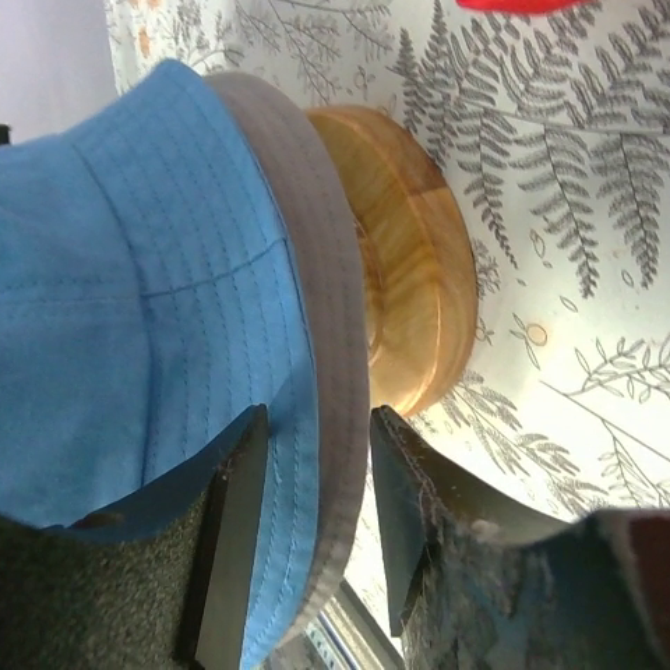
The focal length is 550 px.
Prompt: Suppose the image is mirrored across its vertical midline. Is the blue hat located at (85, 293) then right or left of centre?
Response: right

Prompt: If you guide a person facing the camera toward the blue hat by clock directions, with 12 straight ahead, is it closer to 3 o'clock or 9 o'clock?
Response: 3 o'clock

